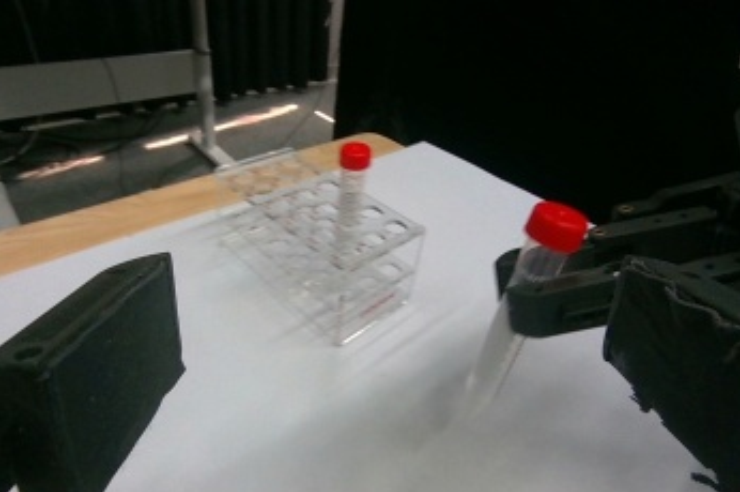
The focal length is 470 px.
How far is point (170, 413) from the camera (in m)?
0.275
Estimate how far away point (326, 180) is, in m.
0.382
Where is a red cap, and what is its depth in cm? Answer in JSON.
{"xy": [557, 223], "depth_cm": 16.7}
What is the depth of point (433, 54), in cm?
131.3
